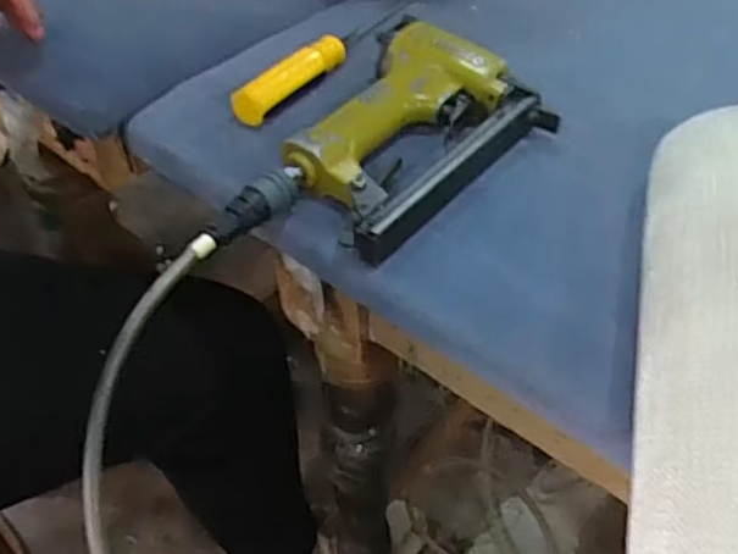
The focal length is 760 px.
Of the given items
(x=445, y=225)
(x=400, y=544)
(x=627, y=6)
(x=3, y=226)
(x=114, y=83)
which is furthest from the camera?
(x=3, y=226)

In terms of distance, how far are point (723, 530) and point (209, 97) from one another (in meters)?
0.437

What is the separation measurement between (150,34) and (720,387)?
52.1 centimetres

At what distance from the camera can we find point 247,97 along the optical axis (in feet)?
1.714

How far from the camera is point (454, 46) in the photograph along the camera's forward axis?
0.542 meters

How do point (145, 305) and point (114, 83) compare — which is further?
point (114, 83)

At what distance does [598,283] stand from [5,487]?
1.880ft

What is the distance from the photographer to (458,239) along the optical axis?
1.486 ft

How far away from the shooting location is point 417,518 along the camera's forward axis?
1091 mm

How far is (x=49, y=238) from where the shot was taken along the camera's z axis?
1.377 metres

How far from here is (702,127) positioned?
0.430 m

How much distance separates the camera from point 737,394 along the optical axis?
0.976ft

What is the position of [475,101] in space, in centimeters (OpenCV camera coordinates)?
(7.4, -12.2, 52.8)

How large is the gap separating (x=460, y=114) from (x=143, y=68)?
269 mm

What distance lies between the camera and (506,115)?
504mm

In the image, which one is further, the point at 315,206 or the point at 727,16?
the point at 727,16

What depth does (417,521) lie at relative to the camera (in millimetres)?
1090

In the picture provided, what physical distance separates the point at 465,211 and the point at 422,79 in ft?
0.346

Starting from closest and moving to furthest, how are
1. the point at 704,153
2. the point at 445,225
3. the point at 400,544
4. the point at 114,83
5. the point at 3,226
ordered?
the point at 704,153 < the point at 445,225 < the point at 114,83 < the point at 400,544 < the point at 3,226

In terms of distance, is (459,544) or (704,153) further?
(459,544)

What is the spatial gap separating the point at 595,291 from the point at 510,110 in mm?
155

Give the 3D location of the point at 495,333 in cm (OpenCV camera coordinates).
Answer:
(6.8, 3.0, 40.5)

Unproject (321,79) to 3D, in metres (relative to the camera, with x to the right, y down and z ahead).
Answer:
(-0.036, -0.151, 0.579)
